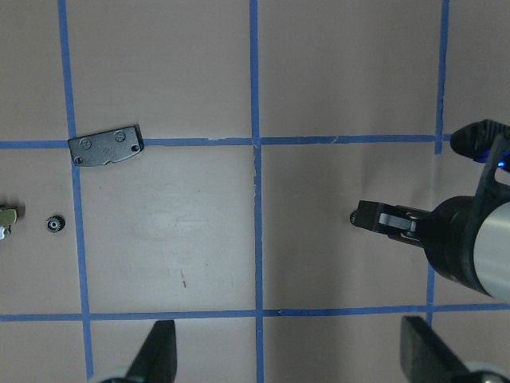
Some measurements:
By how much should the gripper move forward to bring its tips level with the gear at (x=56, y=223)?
Looks like 32.7 cm.
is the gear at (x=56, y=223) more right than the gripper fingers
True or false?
False.
